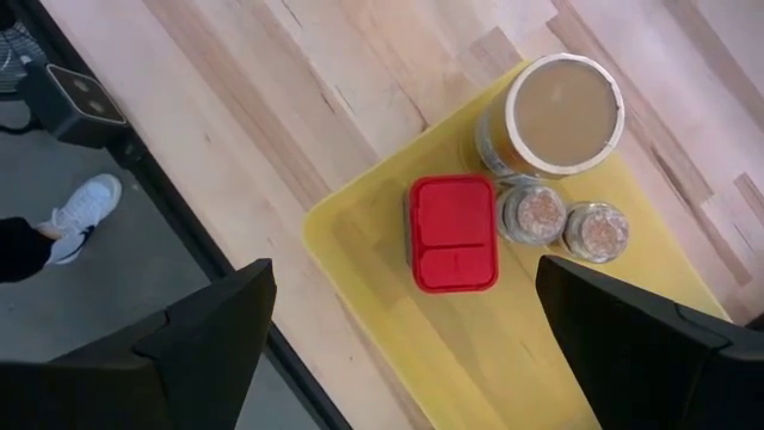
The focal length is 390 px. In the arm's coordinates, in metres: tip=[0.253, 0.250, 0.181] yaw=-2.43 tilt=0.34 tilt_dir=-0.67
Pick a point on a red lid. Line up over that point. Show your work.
Red lid: at (451, 213)
Where the gripper would land: (411, 242)
Offset right in the image: about 0.022 m
Offset up in the image: about 0.017 m
Image right, in the arm's axes = (cos(yaw), sin(yaw)) = (cos(-2.43), sin(-2.43)) = (-0.757, -0.653)
Image up, in the arm's axes = (-sin(yaw), cos(yaw)) = (0.653, -0.757)
Move = offset right * image right + offset up * image up = 0.022 * (-0.757, -0.653) + 0.017 * (0.653, -0.757) = (-0.006, -0.027) m
Goal = tip + move = (0.253, 0.250) + (-0.006, -0.027) = (0.247, 0.223) m
Distance to move = sqrt((-0.006)^2 + (-0.027)^2) = 0.028 m
Lined up already (within 0.02 m)? 0.028 >= 0.02, so no
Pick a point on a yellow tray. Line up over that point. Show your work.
Yellow tray: at (468, 345)
Where the gripper would land: (411, 242)
Offset right in the image: about 0.045 m
Offset up in the image: about -0.087 m
Image right, in the arm's axes = (cos(yaw), sin(yaw)) = (cos(-2.43), sin(-2.43)) = (-0.757, -0.653)
Image up, in the arm's axes = (-sin(yaw), cos(yaw)) = (0.653, -0.757)
Move = offset right * image right + offset up * image up = 0.045 * (-0.757, -0.653) + (-0.087) * (0.653, -0.757) = (-0.091, 0.036) m
Goal = tip + move = (0.253, 0.250) + (-0.091, 0.036) = (0.162, 0.286) m
Distance to move = sqrt((-0.091)^2 + 0.036^2) = 0.098 m
Lined up already (within 0.02 m)? 0.098 >= 0.02, so no
